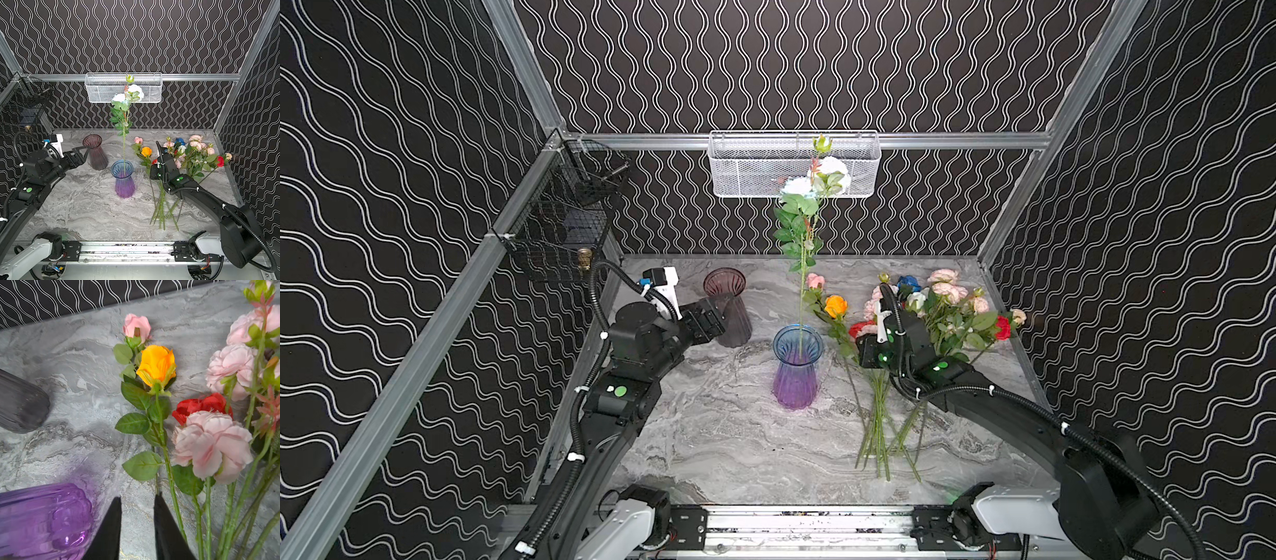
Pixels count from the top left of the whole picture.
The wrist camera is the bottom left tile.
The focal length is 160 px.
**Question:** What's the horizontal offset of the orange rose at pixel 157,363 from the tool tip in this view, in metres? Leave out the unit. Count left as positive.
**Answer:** -0.026

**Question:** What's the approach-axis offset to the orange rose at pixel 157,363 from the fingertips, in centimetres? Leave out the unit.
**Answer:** 19.6

